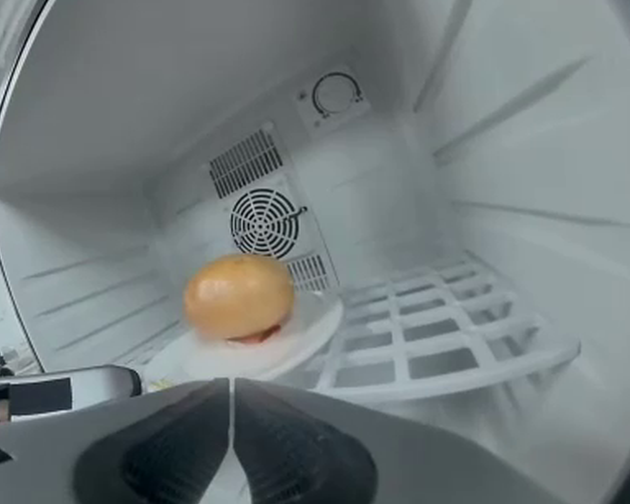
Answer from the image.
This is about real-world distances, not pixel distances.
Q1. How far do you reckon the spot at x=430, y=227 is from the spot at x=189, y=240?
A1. 27.7 centimetres

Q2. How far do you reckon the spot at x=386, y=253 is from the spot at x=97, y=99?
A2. 28.6 centimetres

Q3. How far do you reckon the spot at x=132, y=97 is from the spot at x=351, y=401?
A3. 25.1 centimetres

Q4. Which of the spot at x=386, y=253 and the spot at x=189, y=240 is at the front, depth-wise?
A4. The spot at x=386, y=253

